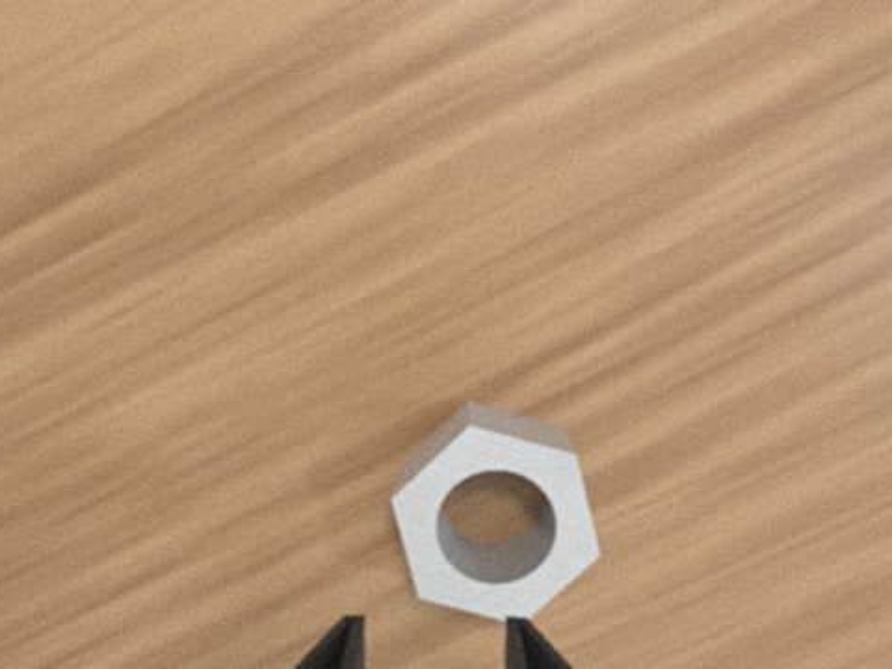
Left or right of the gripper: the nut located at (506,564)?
right
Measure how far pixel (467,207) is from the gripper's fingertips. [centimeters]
about 9.4 centimeters
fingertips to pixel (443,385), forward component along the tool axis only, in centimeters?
about 7.0 centimeters
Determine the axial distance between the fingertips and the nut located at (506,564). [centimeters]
about 5.8 centimeters
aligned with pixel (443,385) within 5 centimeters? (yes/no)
yes
